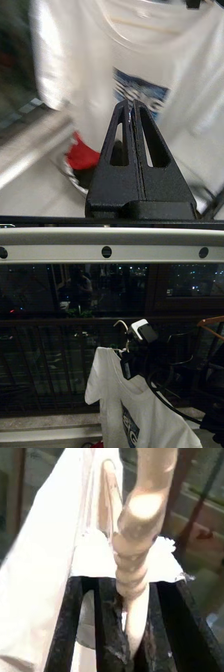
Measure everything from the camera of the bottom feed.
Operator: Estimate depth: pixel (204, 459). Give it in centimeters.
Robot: Approx. 67.0 cm.
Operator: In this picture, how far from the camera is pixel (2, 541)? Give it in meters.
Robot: Approx. 1.046 m.
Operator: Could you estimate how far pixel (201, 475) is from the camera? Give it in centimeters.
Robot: Approx. 68.9 cm.
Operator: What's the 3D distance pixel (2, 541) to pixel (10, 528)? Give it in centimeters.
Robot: Approx. 6.7 cm.
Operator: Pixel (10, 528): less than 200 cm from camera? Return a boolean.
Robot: True
